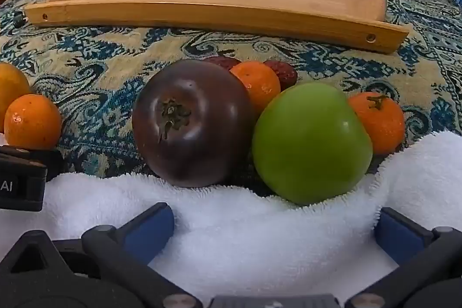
Passing an item from the spot of the green tomato at (x=311, y=144) to the spot of the dark purple tomato at (x=193, y=118), which image direction does it move: left or right?
A: left B: right
A
Splitting the picture with one vertical line so the green tomato at (x=311, y=144) and the dark purple tomato at (x=193, y=118) land on different sides, which side gets the dark purple tomato at (x=193, y=118): right or left?
A: left B: right
A
